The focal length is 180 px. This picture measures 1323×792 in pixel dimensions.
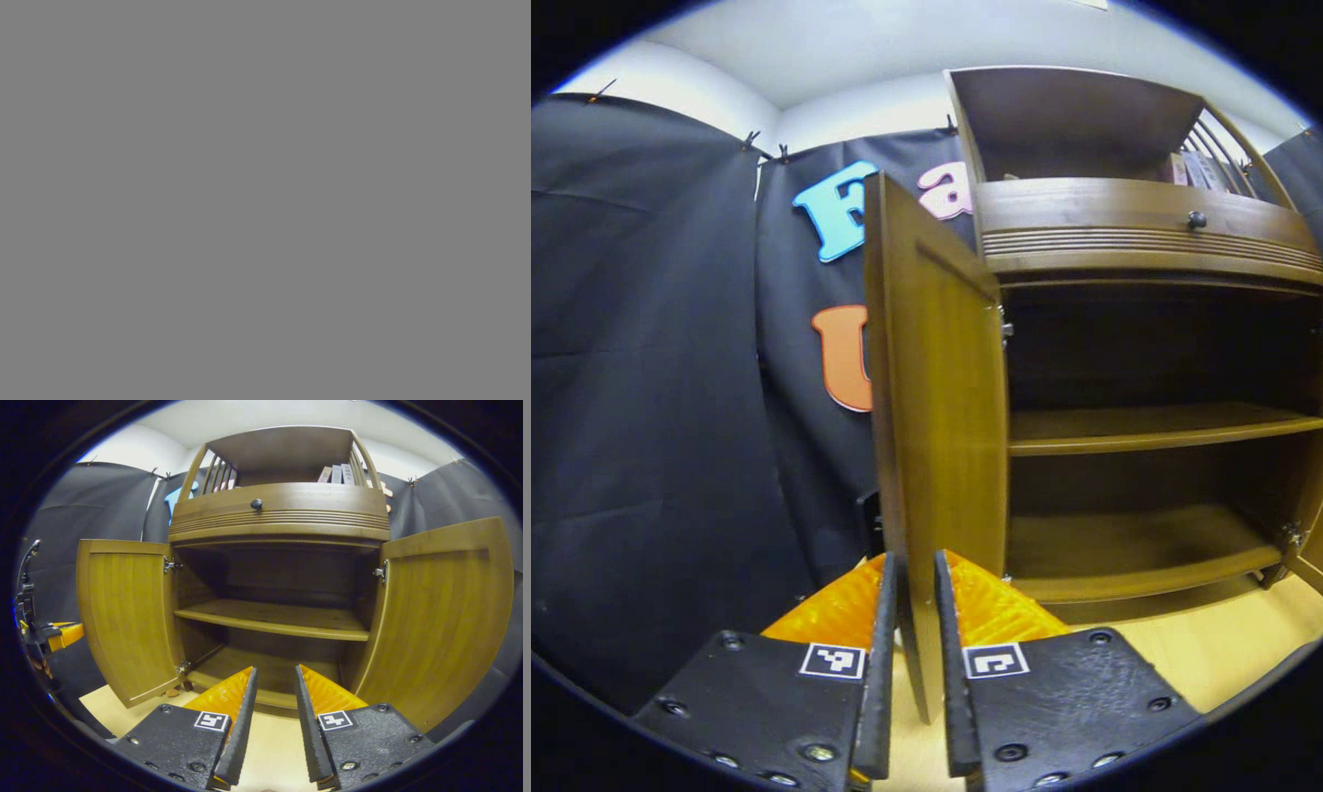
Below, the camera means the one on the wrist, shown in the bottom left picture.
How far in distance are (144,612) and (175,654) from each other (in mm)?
212

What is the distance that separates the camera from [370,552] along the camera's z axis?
0.381 m

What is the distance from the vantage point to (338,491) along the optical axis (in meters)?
0.298

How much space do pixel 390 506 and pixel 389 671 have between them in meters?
1.173

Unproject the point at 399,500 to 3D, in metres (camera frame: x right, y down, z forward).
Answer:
(0.939, -0.780, 0.737)

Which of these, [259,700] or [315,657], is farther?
[315,657]

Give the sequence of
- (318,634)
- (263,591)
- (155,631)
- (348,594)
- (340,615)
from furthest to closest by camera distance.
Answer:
(263,591) > (348,594) > (340,615) > (155,631) > (318,634)

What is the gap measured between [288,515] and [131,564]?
40.2 cm

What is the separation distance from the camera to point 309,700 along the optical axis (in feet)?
0.286

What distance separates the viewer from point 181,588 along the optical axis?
516mm

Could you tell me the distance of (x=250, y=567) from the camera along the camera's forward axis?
0.736 m

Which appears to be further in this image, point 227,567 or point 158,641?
point 227,567

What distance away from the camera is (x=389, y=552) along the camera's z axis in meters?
0.264

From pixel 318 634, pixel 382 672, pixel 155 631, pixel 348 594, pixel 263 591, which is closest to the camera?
pixel 382 672

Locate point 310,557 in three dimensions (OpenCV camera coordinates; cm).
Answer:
(19.5, -17.3, 66.3)

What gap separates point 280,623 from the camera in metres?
0.446

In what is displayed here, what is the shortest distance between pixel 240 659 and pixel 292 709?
0.342 metres

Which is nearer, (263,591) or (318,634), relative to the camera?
(318,634)

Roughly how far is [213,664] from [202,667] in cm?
5.6

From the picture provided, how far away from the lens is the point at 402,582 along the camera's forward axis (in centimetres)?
22.9

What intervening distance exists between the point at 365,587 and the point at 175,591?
0.562 meters

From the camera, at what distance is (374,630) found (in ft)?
1.056

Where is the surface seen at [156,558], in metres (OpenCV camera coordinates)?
(-0.291, -0.117, 0.409)
